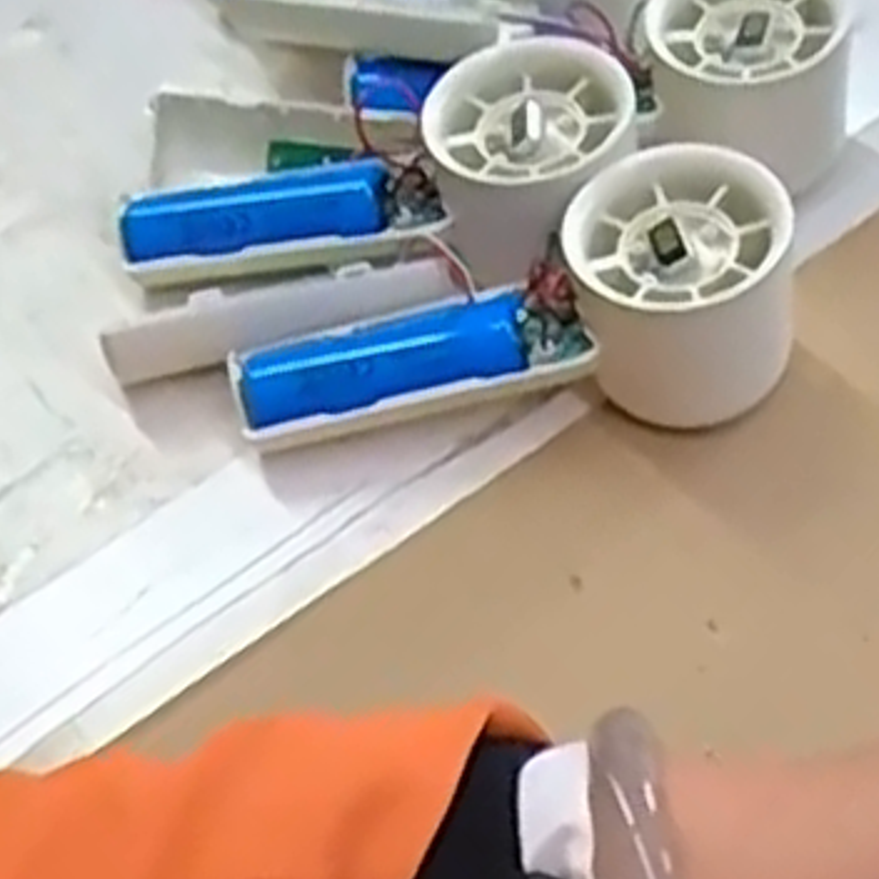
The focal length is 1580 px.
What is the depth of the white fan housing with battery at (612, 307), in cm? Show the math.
Opposite edges: (230, 366), (793, 341)
Real span ≈ 15.1 cm
Span in pixels = √((793 - 230)² + (366 - 341)²) = 564 px
Depth = focal length × real span / span in pixels = 1580 × 15.1 / 564 = 42.3 cm
